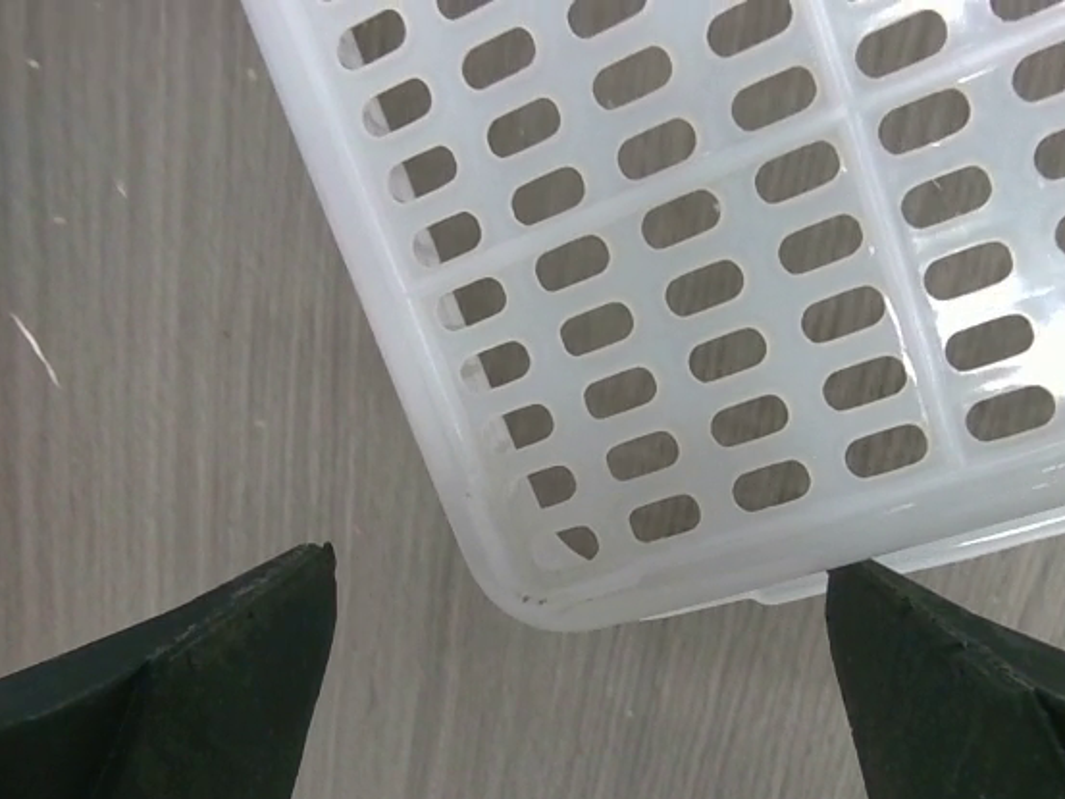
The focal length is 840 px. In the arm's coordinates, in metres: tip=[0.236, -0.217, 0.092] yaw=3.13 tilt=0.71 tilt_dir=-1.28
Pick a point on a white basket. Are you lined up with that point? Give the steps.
White basket: at (721, 418)
Spot straight below the gripper: (650, 481)
Gap right in the image ≈ 0.018 m
Gap up in the image ≈ 0.017 m
Image right, in the arm's axes = (cos(yaw), sin(yaw)) = (cos(3.13), sin(3.13)) = (-1.000, 0.012)
Image up, in the arm's axes = (-sin(yaw), cos(yaw)) = (-0.012, -1.000)
Move = gap right × image right + gap up × image up = 0.018 × (-1.000, 0.012) + 0.017 × (-0.012, -1.000) = (-0.018, -0.017) m
New position = tip + move = (0.236, -0.217) + (-0.018, -0.017) = (0.218, -0.234) m
Length of the move = √((-0.018)² + (-0.017)²) = 0.025 m
Lined up (within 0.02 m)? 0.025 ≥ 0.02, so no
